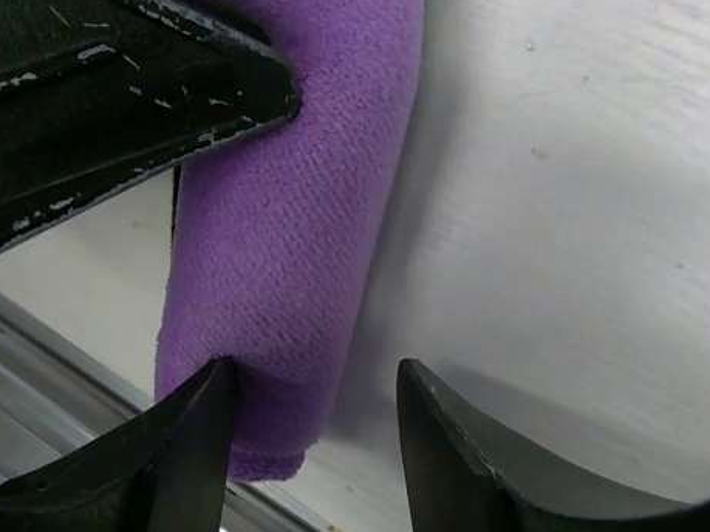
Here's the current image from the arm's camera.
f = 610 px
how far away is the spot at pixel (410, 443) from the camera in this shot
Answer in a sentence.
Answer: The distance between the camera and the spot at pixel (410, 443) comes out to 0.13 m.
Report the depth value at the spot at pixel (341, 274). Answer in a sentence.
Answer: Relative to the camera, the spot at pixel (341, 274) sits at a depth of 0.14 m.
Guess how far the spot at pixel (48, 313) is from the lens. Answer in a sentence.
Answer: The range from the camera to the spot at pixel (48, 313) is 0.21 m.
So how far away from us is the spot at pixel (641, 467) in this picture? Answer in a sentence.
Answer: The distance between the camera and the spot at pixel (641, 467) comes out to 0.15 m.
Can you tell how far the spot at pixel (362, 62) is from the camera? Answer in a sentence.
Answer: Along the camera's viewing axis, the spot at pixel (362, 62) is 0.12 m out.
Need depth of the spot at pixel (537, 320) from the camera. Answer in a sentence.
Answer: The spot at pixel (537, 320) lies at roughly 0.15 m from the camera.
